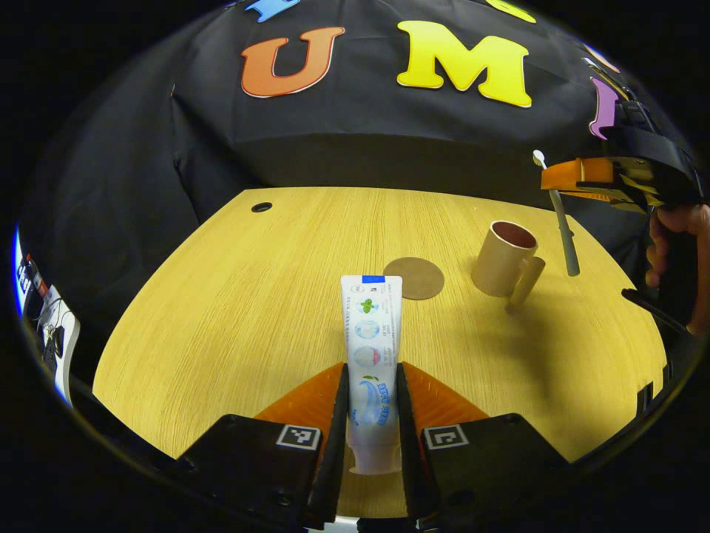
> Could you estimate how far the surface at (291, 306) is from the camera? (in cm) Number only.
28.6
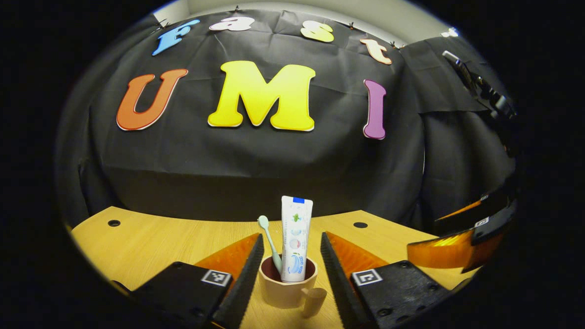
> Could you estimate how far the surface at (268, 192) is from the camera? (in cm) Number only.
45.1
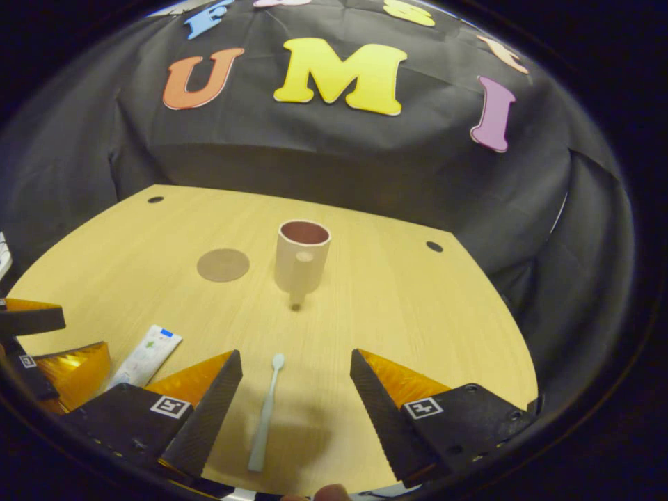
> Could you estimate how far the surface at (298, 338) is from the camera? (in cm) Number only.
25.7
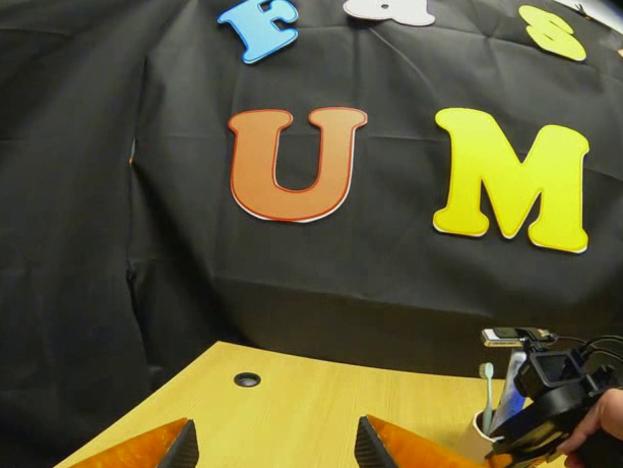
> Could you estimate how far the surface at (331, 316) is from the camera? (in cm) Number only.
59.5
